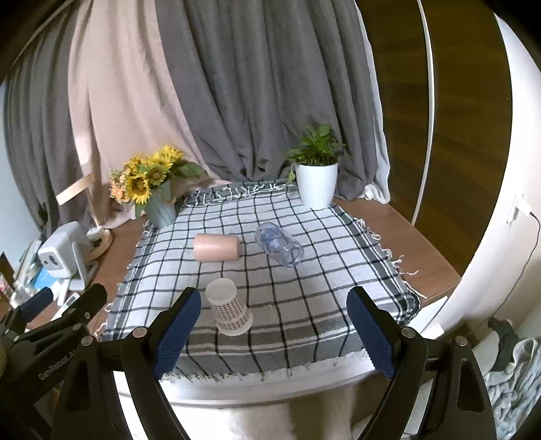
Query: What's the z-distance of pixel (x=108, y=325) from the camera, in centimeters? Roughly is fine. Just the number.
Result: 34
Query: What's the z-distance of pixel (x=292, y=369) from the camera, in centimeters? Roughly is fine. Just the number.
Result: 40
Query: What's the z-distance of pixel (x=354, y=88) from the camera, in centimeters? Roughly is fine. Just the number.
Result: 51
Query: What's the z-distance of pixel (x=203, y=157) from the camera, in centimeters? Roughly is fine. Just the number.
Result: 77
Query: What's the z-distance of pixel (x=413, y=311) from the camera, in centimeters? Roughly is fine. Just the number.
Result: 34
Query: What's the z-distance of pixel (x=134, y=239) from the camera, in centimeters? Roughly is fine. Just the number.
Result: 65
